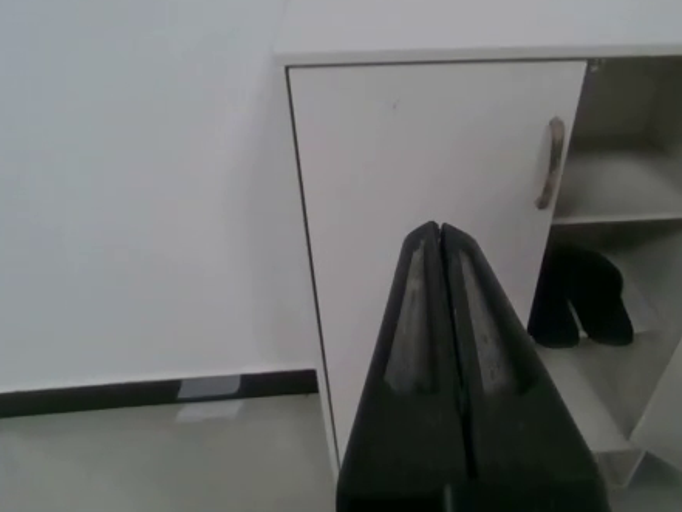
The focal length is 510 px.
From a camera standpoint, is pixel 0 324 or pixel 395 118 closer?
pixel 395 118

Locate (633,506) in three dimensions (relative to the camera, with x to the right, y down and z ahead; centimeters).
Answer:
(46.8, 40.3, 75.0)

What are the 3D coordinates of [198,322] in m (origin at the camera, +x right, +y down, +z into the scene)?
(-0.229, 0.109, 0.851)

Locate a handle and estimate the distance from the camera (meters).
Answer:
[554, 169], 0.415 meters

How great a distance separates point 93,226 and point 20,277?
6.03 inches

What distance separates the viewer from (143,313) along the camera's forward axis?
0.834 meters

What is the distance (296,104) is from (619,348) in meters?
0.636

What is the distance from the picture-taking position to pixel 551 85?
1.246ft

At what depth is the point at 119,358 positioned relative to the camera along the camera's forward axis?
901 mm

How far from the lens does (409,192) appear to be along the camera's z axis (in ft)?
1.431

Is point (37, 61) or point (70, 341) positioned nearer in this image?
point (37, 61)

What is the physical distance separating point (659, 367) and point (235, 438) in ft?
2.263

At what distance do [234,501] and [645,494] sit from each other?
667 mm

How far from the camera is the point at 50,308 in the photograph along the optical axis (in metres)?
0.822

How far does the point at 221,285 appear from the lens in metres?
0.804

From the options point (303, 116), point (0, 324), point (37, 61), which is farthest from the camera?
point (0, 324)

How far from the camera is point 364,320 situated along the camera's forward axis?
0.528 meters

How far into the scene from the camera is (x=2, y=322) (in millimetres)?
836
